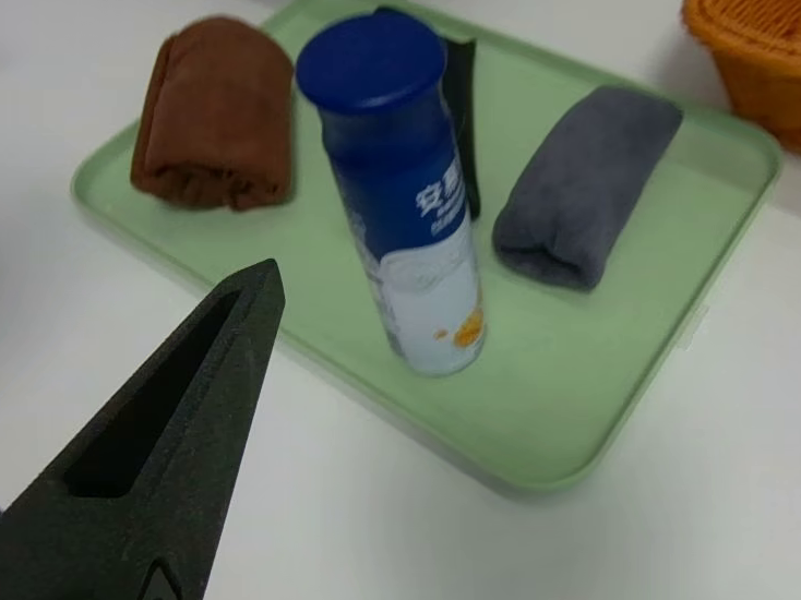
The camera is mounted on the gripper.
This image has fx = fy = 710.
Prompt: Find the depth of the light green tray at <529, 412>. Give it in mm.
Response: I'd say 349 millimetres.

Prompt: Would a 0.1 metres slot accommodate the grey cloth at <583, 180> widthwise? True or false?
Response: True

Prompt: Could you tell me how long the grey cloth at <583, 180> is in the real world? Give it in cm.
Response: 11.9 centimetres, roughly.

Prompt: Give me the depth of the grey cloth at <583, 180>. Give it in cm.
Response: Approximately 36.2 centimetres.

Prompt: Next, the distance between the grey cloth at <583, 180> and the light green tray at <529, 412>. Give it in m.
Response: Straight line: 0.121 metres.

